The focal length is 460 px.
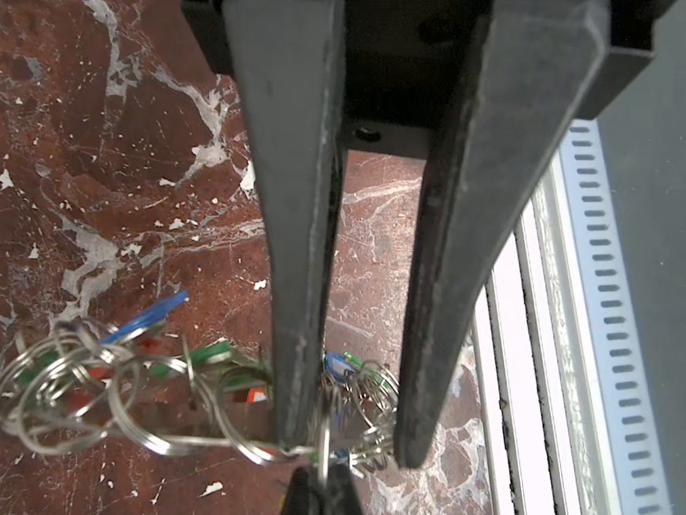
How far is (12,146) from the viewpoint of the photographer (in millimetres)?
288

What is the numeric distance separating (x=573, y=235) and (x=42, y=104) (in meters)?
0.39

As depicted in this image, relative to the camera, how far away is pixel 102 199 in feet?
0.96

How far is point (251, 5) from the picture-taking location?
0.08 metres

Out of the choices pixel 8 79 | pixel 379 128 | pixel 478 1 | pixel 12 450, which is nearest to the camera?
pixel 478 1

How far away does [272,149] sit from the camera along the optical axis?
0.08m

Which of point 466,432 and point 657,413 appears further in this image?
point 657,413

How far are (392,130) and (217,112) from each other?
0.23m

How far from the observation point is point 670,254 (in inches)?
14.75

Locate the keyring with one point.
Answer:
[183,442]

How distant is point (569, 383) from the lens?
0.34 m

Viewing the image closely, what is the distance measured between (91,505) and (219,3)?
0.28m

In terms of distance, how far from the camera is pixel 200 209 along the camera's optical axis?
30.6 cm

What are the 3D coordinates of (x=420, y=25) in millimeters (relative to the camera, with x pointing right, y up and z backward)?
(15, 41, -86)

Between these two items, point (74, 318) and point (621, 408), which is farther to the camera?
point (621, 408)

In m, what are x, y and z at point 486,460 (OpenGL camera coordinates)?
(0.096, -0.127, -0.320)

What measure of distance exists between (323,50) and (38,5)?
0.34 m

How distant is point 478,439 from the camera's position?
0.32 metres
